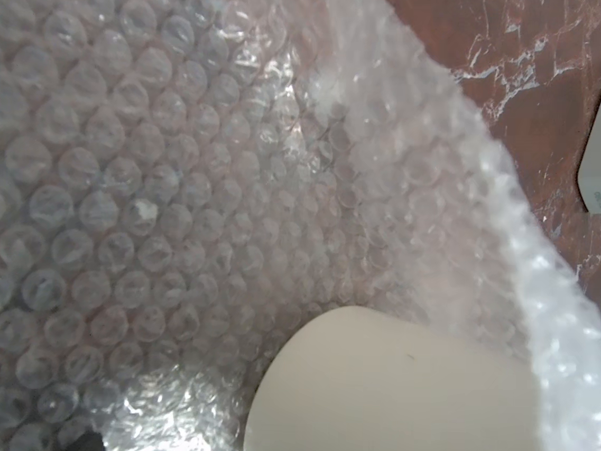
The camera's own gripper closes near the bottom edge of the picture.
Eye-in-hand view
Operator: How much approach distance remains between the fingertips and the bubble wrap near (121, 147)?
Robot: 3.4 cm ahead.
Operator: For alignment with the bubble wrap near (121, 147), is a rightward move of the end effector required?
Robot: no
